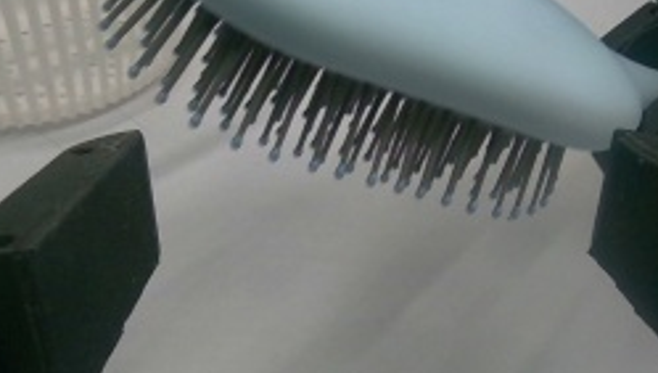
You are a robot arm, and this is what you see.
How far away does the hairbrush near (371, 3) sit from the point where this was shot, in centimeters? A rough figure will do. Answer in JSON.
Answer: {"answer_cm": 9}
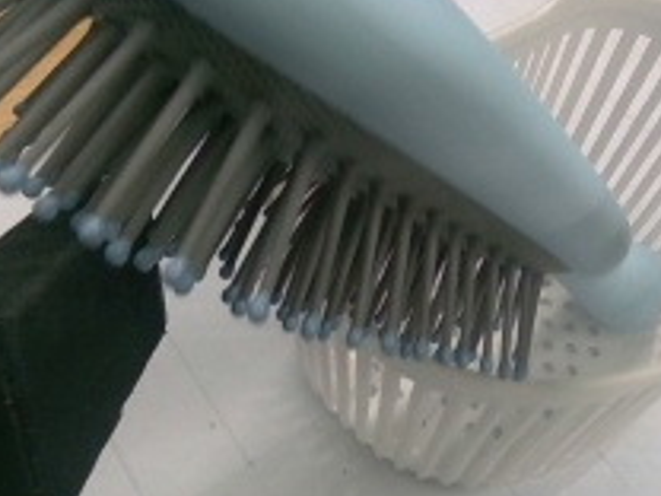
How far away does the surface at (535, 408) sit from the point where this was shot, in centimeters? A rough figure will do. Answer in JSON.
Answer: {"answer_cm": 14}
